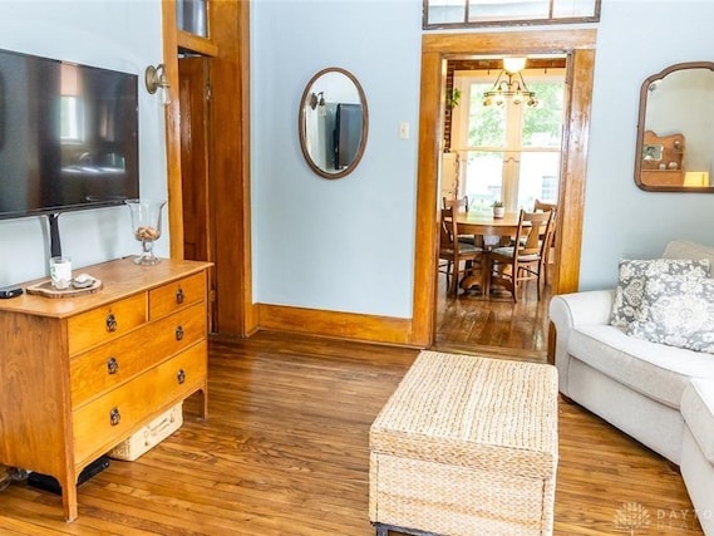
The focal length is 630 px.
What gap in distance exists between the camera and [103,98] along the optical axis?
2.64 metres

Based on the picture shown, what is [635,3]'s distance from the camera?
358 cm

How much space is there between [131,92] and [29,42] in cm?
45

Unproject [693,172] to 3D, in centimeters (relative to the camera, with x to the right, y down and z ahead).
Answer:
(193, -55, 363)

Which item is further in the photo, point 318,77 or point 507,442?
point 318,77

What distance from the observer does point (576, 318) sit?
334 centimetres

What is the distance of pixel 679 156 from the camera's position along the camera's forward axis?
364 centimetres

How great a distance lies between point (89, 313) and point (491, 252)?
4244mm

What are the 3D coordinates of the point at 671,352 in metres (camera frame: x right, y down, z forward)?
(1.43, 0.38, 2.88)

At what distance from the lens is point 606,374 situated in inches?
120

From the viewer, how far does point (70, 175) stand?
2513mm

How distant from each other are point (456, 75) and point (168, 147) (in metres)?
5.47

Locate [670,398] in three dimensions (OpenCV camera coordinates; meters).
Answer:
(1.31, 0.55, 2.65)

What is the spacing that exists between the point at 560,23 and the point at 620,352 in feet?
6.48

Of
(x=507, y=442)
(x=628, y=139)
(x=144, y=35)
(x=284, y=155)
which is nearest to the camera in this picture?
(x=507, y=442)

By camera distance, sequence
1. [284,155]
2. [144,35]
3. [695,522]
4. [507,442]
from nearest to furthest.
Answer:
[507,442], [695,522], [144,35], [284,155]

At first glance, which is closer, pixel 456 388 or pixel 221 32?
pixel 456 388

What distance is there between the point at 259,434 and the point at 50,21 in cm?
199

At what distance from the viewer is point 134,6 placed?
3.05 meters

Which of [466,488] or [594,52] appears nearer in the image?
[466,488]

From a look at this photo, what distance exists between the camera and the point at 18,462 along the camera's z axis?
2.28 m

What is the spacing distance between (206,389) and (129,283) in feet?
2.71

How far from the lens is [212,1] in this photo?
4.07m
